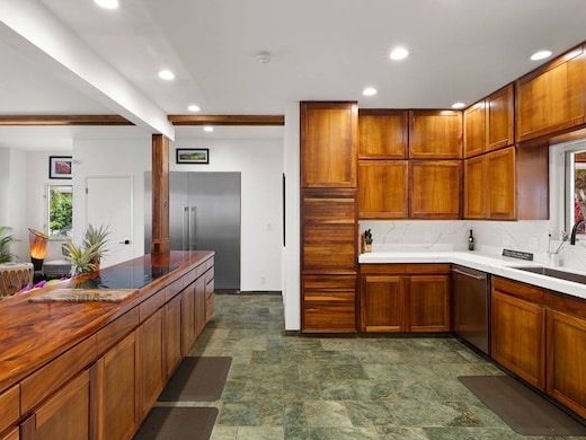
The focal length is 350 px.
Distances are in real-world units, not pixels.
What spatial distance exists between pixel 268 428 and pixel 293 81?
2834mm

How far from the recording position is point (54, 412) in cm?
121

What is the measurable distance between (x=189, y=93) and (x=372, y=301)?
9.77 feet

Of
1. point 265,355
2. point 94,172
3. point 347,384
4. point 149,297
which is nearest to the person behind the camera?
point 149,297

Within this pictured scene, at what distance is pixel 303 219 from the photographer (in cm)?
383

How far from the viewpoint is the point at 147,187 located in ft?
18.4

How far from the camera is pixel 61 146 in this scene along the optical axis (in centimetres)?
629

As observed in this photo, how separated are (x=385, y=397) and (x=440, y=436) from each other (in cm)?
48

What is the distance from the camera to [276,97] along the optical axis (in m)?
3.70

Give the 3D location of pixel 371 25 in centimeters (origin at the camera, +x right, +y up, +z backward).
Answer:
(52, 129, -229)

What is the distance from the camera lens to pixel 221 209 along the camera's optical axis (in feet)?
18.9

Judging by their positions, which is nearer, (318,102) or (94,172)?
(318,102)

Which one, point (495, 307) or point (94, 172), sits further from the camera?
point (94, 172)

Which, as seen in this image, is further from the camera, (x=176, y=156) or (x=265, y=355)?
(x=176, y=156)

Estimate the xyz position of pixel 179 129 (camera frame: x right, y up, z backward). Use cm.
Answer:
(-172, 137, -512)

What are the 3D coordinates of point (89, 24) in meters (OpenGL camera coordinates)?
(-1.35, 1.30, -2.21)

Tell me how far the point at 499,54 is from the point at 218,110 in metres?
2.91

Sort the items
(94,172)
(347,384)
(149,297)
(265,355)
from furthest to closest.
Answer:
(94,172) > (265,355) > (347,384) > (149,297)

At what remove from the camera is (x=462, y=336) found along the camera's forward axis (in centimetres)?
369

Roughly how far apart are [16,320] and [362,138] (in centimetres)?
358

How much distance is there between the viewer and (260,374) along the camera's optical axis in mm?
2973

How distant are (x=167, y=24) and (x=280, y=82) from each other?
127 centimetres

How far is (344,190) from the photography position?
383 centimetres
